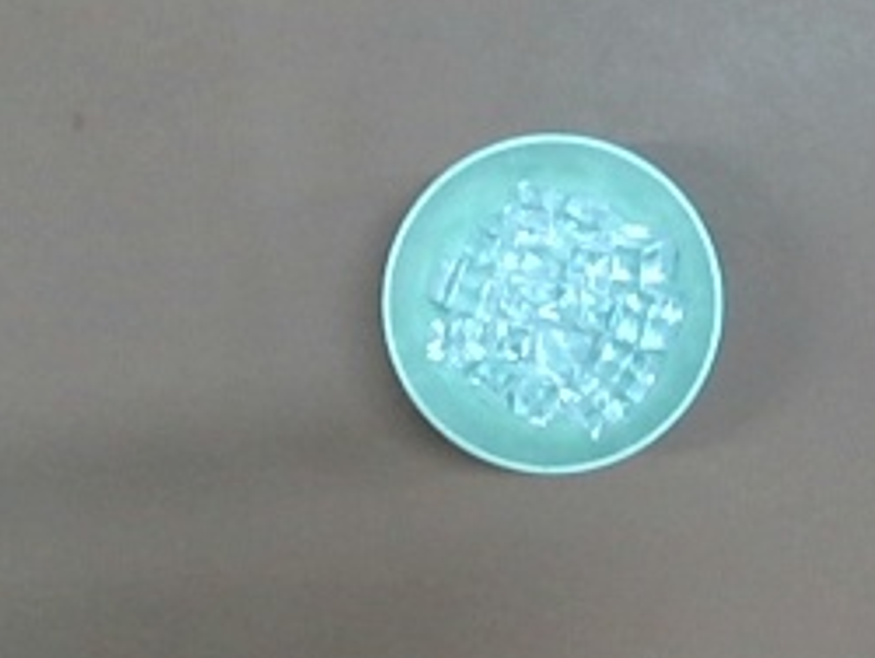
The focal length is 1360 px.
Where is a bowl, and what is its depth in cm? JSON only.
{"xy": [614, 208], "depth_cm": 56.1}
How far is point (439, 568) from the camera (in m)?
0.60
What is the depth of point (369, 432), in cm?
59.4
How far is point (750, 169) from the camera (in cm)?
58.0
